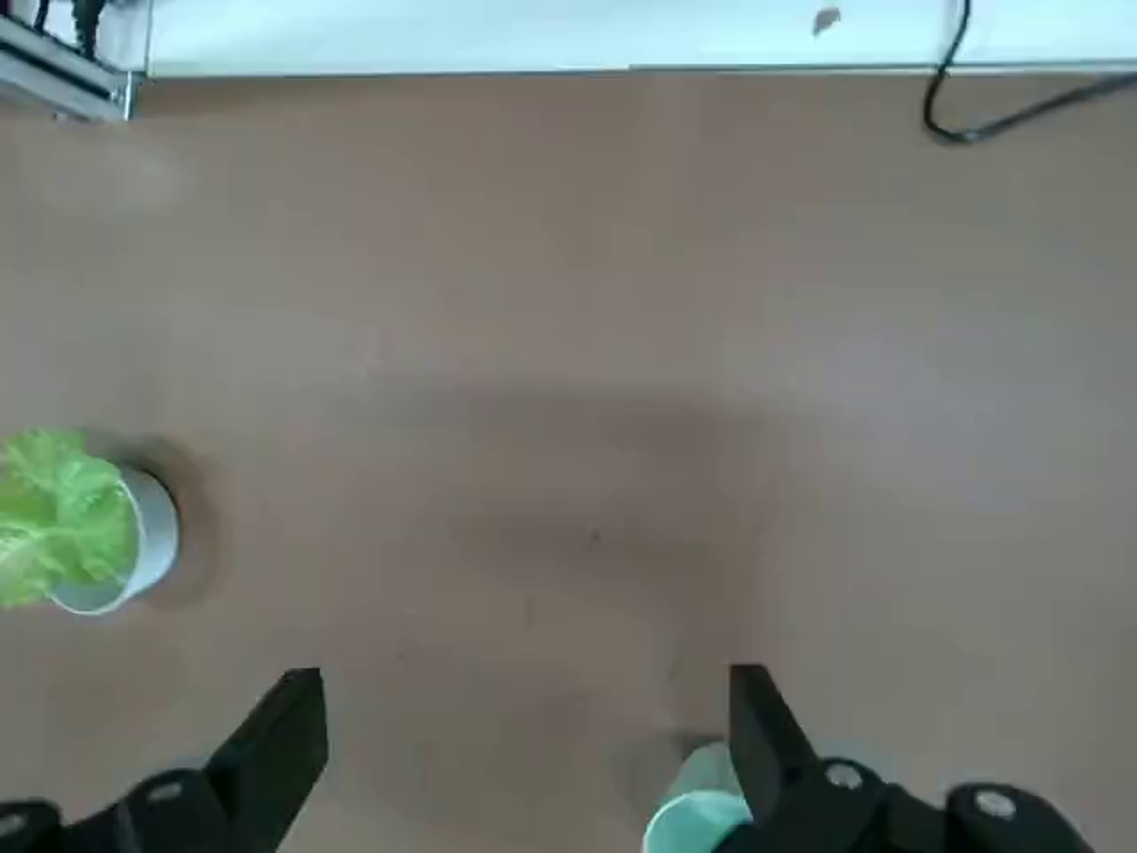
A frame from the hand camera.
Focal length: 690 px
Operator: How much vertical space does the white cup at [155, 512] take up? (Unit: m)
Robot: approximately 0.045 m
